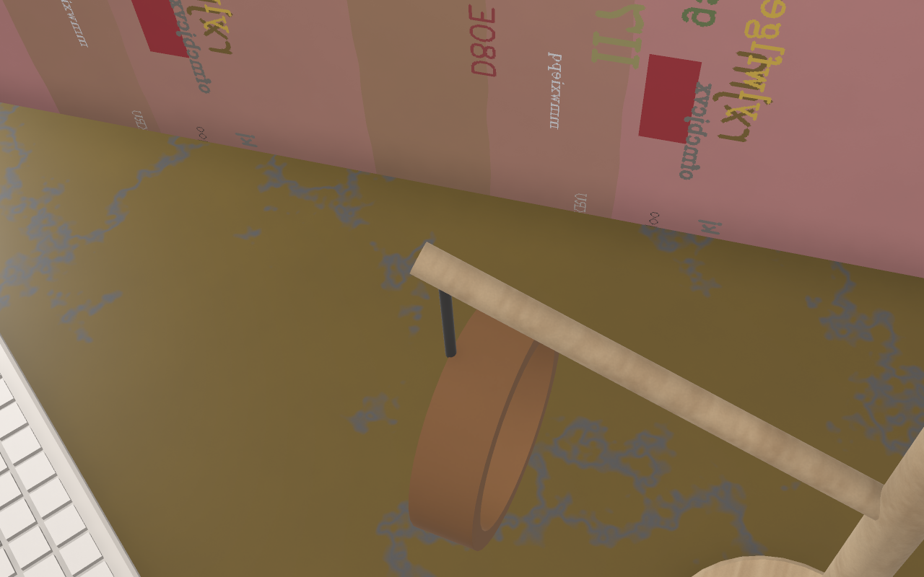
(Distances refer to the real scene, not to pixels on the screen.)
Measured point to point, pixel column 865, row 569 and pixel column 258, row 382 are 35cm apart.
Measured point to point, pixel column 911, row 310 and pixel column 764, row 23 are 20cm apart.
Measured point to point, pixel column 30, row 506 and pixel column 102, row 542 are 5cm apart.
